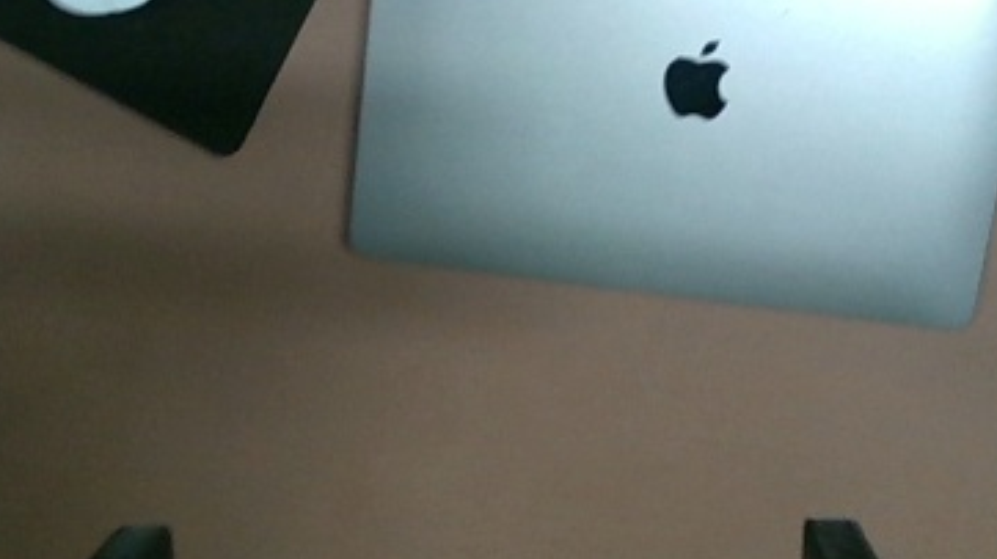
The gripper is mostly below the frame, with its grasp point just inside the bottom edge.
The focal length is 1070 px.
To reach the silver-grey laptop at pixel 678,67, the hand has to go right.
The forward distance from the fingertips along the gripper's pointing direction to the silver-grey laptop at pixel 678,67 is 34 cm.
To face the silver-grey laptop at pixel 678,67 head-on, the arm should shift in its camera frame up.
